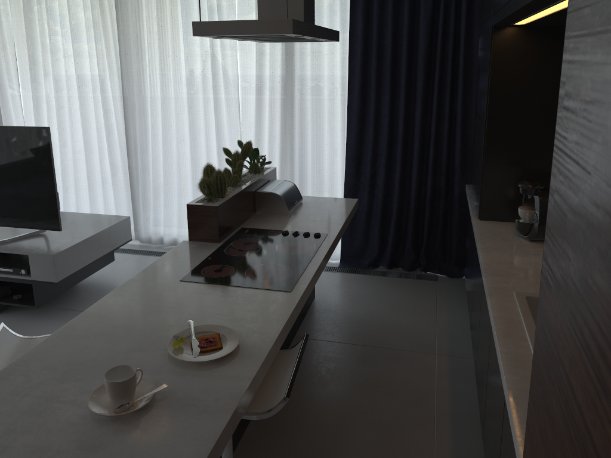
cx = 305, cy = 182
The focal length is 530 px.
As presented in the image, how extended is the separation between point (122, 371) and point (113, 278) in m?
2.89

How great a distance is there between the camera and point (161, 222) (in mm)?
4908

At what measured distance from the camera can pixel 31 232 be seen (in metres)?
3.71

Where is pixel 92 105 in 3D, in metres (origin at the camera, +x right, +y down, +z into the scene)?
(-1.96, -0.70, 4.85)

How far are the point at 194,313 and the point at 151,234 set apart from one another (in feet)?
10.2

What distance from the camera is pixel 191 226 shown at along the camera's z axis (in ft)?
9.16

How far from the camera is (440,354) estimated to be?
3101mm

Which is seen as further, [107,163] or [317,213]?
[107,163]

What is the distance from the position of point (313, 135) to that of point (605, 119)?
3930 millimetres

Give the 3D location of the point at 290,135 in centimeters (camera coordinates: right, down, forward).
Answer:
(-12, -39, 439)

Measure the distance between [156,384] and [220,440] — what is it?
31 centimetres

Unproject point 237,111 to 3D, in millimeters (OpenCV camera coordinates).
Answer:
(-577, -598, 4450)

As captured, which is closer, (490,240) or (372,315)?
(490,240)

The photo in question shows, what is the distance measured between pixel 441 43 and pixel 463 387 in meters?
2.36

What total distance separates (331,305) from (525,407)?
92.0 inches

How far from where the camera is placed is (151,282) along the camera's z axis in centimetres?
229

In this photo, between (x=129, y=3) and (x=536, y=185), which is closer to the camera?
(x=536, y=185)

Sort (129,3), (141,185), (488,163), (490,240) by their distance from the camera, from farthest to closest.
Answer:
(141,185)
(129,3)
(488,163)
(490,240)

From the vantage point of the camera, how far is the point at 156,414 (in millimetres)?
1434

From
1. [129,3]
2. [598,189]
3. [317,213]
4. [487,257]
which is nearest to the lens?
[598,189]

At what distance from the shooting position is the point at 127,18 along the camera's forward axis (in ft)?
14.8

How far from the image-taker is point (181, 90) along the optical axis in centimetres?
456

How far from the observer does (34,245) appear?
11.5 feet
